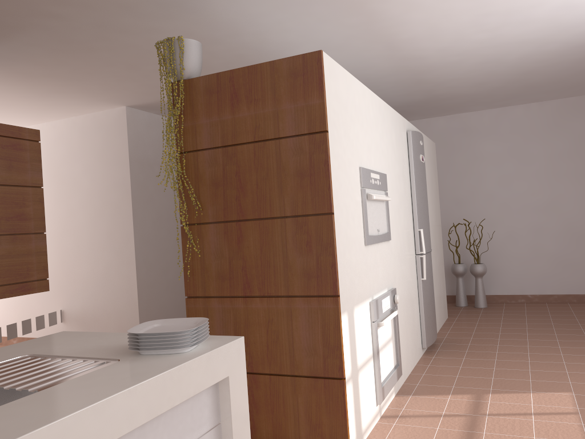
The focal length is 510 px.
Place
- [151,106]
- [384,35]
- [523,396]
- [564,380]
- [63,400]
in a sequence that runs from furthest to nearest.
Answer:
[151,106], [384,35], [564,380], [523,396], [63,400]

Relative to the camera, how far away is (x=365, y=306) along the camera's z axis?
2844 millimetres

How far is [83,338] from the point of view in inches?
72.0

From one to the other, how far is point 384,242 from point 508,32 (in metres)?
1.92

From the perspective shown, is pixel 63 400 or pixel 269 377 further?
pixel 269 377

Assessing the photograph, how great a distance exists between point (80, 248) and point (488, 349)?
165 inches

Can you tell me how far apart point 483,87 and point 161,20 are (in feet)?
11.9

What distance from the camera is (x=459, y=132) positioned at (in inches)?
264

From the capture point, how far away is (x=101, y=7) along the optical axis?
2.94 metres

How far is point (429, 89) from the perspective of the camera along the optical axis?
5.33 metres

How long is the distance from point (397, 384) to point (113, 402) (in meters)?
2.61

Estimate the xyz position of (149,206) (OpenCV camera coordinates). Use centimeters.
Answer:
(-152, -14, 540)

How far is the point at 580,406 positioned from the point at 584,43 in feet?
9.60

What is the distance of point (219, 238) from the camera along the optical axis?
272 cm

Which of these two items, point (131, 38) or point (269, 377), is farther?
point (131, 38)

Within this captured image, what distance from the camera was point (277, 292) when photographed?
102 inches

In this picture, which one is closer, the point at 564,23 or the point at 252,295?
the point at 252,295

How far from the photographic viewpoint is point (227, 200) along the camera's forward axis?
106 inches

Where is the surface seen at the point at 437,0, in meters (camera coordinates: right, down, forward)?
(0.91, -1.37, 3.17)

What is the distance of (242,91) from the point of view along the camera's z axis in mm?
2648

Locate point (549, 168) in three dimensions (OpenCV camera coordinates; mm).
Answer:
(3182, -626, 6278)

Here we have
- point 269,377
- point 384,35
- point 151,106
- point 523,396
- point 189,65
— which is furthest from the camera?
point 151,106

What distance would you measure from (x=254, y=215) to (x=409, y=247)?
1852mm
